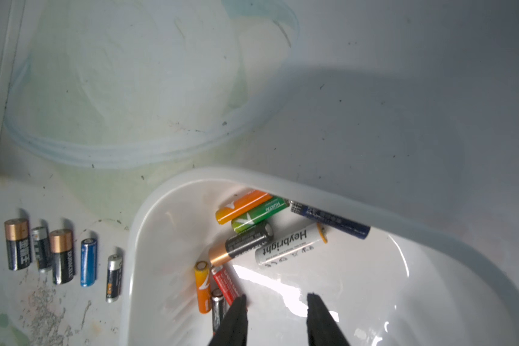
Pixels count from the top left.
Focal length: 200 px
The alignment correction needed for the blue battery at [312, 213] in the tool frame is 26 millimeters right and 16 millimeters up.
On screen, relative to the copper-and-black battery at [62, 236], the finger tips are lower.
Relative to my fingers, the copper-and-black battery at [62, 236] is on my left.
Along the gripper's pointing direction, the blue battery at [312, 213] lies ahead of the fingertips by 45 millimeters.
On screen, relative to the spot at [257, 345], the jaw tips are higher.
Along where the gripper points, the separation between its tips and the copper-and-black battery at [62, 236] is 87 millimeters.
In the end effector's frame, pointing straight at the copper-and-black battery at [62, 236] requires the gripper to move down.
